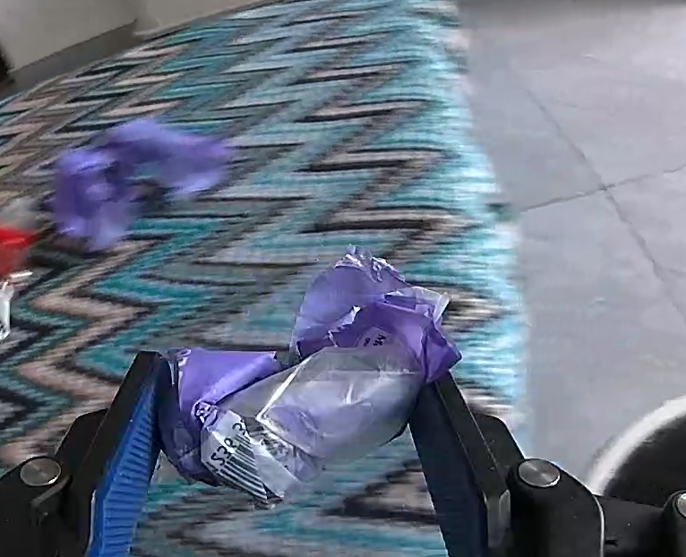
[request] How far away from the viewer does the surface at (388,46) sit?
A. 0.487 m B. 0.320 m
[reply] B. 0.320 m
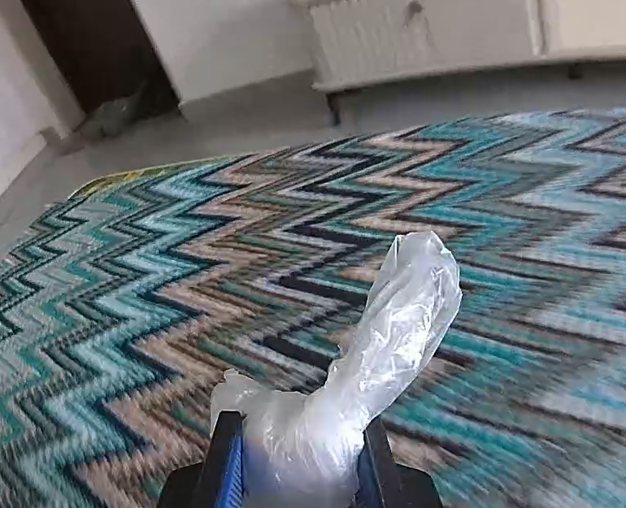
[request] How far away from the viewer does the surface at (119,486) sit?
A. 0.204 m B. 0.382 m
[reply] A. 0.204 m
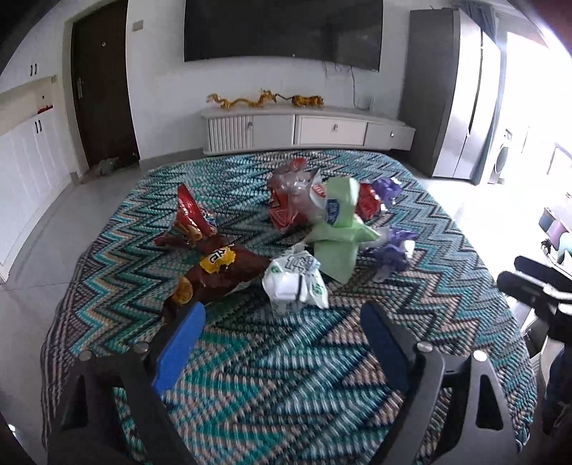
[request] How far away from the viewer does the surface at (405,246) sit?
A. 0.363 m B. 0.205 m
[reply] B. 0.205 m
